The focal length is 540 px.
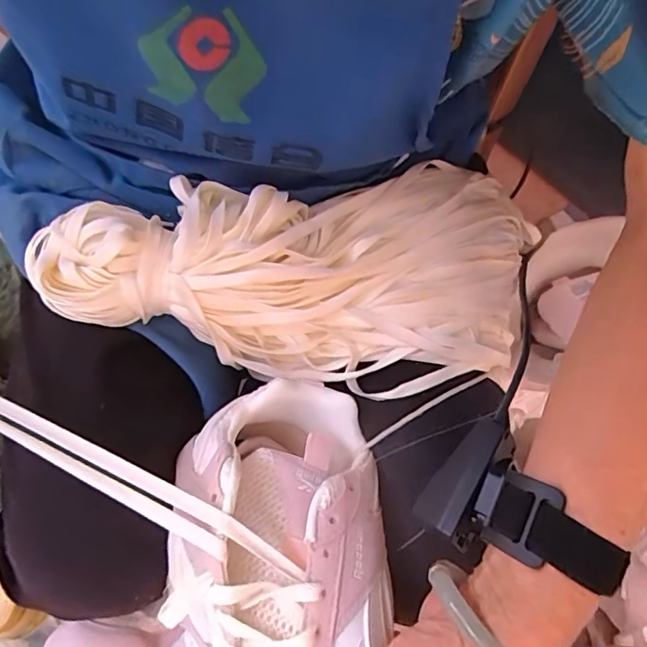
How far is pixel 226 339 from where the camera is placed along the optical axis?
353mm

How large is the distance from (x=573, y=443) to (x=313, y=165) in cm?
20.5

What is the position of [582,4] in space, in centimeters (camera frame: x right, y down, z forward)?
(11.3, -14.0, 23.4)

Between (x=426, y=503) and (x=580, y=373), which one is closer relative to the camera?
(x=580, y=373)

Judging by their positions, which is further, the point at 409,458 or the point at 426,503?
the point at 409,458

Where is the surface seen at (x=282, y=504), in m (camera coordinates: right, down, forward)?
(-0.023, 0.101, 0.304)

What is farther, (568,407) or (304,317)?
(304,317)

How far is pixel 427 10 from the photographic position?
0.243m

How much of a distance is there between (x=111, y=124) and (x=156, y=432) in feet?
0.625

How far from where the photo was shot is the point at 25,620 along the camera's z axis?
0.374 m

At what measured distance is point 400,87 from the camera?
27.6 cm

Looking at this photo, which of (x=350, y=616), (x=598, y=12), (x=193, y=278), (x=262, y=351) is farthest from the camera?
(x=262, y=351)

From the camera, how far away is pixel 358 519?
0.997 feet

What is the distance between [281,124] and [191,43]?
0.221 ft

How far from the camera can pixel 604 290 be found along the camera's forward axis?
26.3cm

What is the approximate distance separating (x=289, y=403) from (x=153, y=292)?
110mm

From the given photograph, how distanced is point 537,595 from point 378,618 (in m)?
0.086

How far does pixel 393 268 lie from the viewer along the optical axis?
0.360 meters

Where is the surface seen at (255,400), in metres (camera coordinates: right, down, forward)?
(-0.043, 0.048, 0.341)

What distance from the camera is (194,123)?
0.297m

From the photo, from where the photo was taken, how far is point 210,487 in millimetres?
288

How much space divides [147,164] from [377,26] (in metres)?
0.186

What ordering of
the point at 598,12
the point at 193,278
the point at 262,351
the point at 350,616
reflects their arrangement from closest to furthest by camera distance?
the point at 598,12 → the point at 350,616 → the point at 193,278 → the point at 262,351
